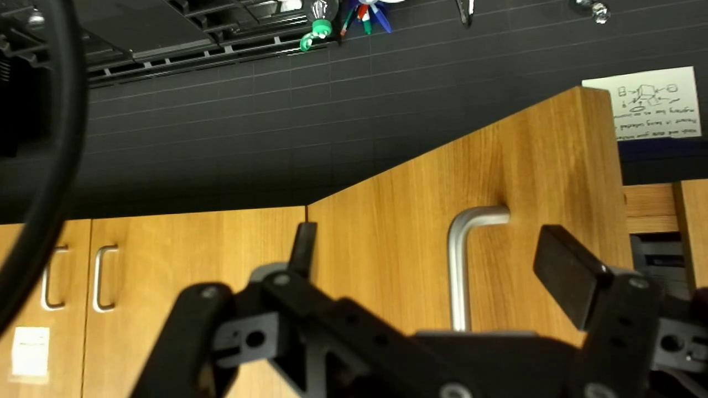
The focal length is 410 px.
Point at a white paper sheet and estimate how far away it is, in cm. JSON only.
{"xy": [655, 95], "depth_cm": 75.1}
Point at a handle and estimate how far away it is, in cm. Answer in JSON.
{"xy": [102, 308], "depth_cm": 69.9}
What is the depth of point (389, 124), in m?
0.89
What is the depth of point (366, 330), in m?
0.09
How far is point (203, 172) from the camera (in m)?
1.01
